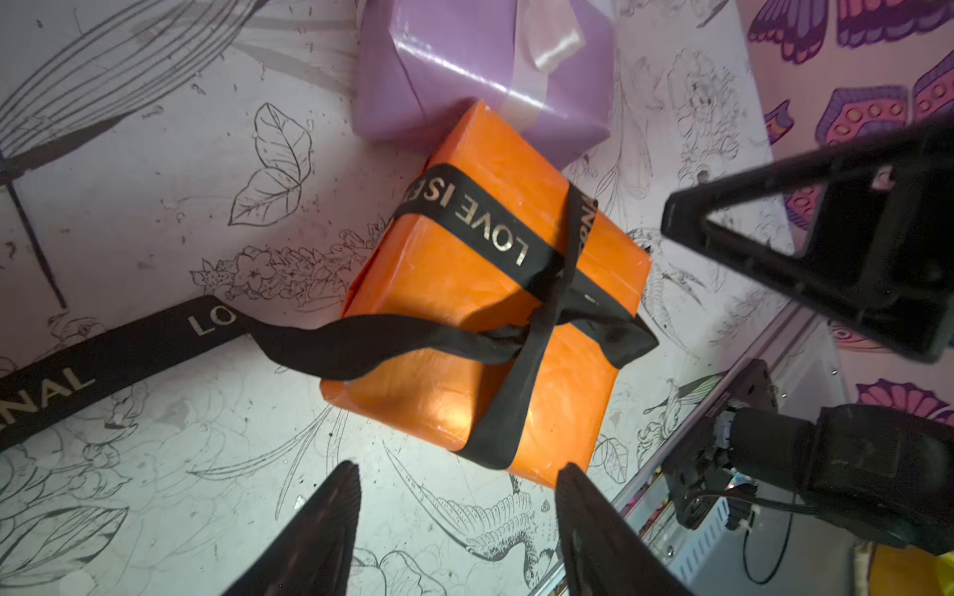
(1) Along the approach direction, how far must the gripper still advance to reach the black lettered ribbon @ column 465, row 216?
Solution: approx. 79 millimeters
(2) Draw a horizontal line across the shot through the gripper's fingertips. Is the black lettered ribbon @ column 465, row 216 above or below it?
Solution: above
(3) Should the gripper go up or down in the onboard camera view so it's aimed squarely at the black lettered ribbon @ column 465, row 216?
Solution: up
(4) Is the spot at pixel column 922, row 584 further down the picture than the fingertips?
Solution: yes
